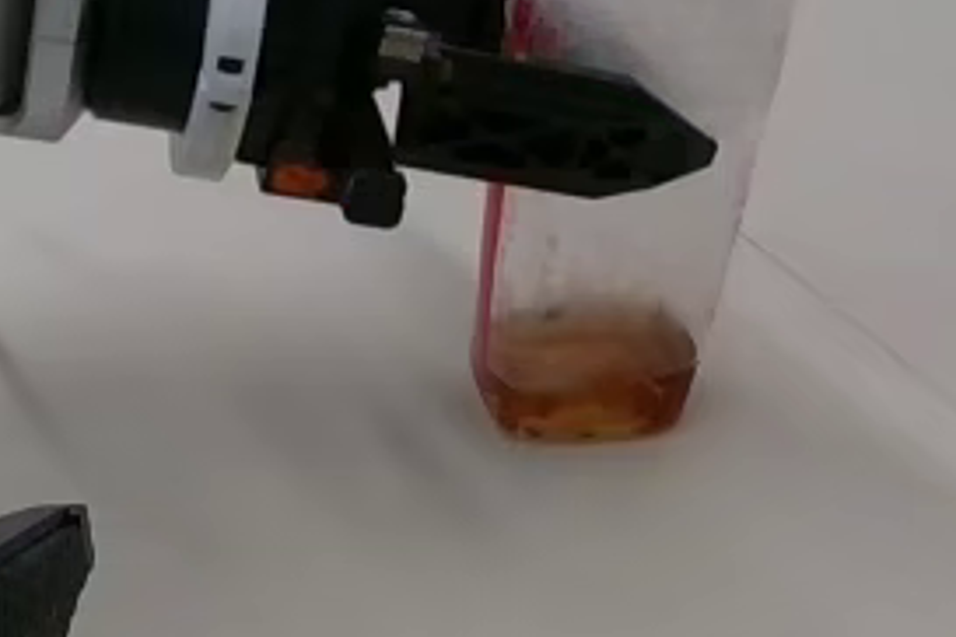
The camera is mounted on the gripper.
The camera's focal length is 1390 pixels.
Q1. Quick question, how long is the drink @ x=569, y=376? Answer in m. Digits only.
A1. 0.06

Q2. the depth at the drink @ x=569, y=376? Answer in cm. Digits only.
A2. 36

